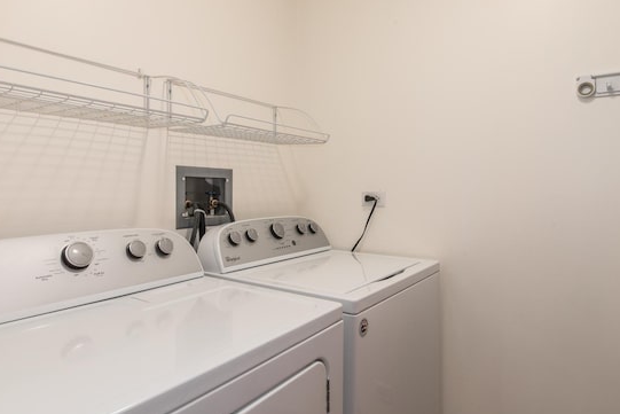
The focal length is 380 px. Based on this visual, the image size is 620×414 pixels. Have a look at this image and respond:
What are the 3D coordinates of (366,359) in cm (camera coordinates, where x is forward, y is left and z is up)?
(102, -15, -40)

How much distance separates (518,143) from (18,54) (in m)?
1.66

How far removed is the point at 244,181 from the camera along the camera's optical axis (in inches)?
70.9

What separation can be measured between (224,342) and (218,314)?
0.18m

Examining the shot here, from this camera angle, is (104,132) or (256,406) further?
(104,132)

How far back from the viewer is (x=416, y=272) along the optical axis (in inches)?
53.6

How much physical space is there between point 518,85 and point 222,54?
4.00 feet

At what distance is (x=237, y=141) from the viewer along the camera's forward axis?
5.77ft

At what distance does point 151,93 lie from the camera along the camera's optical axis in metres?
1.38

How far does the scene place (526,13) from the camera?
1.41m

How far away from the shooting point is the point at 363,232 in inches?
72.2

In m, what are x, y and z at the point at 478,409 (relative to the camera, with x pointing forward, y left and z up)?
(1.55, -0.68, -0.82)

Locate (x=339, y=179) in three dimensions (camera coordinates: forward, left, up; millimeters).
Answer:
(1910, -150, 139)

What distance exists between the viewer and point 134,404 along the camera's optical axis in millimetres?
530

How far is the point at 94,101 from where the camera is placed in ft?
3.21

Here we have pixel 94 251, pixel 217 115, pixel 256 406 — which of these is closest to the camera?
pixel 256 406

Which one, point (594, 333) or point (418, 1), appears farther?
point (418, 1)

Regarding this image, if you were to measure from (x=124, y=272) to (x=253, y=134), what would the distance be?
0.77 metres

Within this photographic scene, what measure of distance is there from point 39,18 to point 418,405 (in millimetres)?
1728

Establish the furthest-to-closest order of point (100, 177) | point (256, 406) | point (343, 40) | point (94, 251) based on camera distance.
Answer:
1. point (343, 40)
2. point (100, 177)
3. point (94, 251)
4. point (256, 406)

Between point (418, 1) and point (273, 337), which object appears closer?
point (273, 337)

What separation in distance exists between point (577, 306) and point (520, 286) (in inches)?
7.2

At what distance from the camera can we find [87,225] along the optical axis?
4.00 ft
